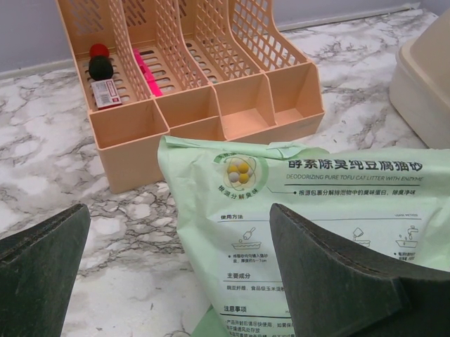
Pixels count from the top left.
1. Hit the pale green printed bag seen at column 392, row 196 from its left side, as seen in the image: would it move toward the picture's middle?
no
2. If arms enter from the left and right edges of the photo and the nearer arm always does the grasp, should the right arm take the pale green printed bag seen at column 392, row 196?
yes
